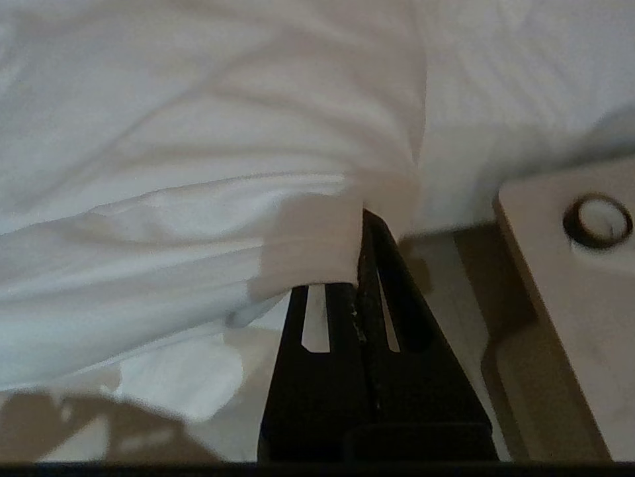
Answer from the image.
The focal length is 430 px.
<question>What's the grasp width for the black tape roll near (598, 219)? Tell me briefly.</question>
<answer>About 6.6 centimeters, judging by the image.</answer>
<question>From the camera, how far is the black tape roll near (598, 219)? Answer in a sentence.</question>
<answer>I'd say 44.6 centimeters.</answer>
